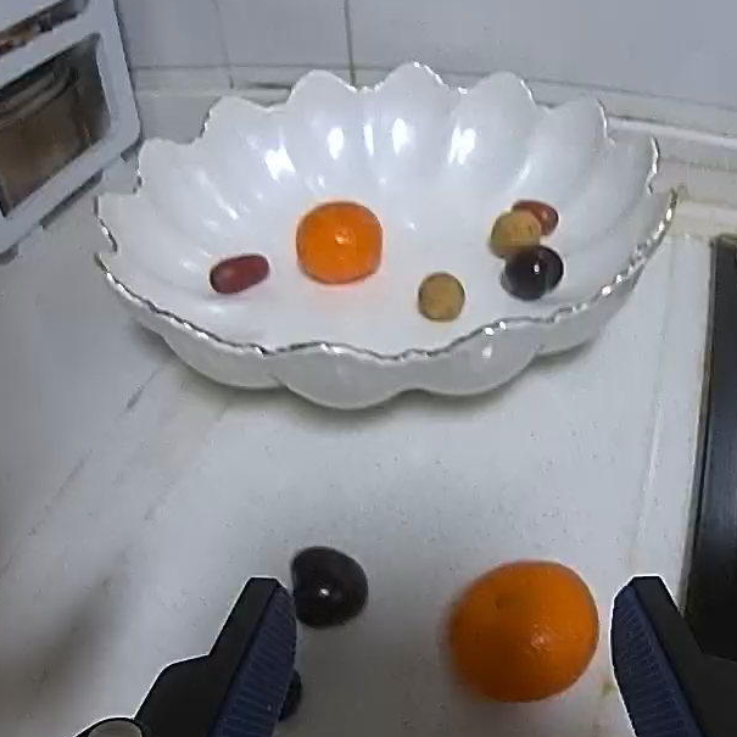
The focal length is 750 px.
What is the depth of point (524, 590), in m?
0.218
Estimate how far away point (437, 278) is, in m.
0.351
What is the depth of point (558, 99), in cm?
46.3
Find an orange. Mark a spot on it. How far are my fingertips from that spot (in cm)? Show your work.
Where the fingertips would meet: pixel (459, 597), depth ≈ 12.9 cm
Orange: pixel (526, 617), depth ≈ 21.2 cm
Ahead = object depth − fingertip depth = 21.2 − 12.9 = 8.3 cm
Right of the fingertips ≈ 2.0 cm
Down from the fingertips ≈ 3.0 cm
Straight-line distance = √(ahead² + right² + down²) = √(8.3² + 2.0² + 3.0²) = 9.0 cm
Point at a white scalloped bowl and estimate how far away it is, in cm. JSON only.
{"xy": [431, 155], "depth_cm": 45.2}
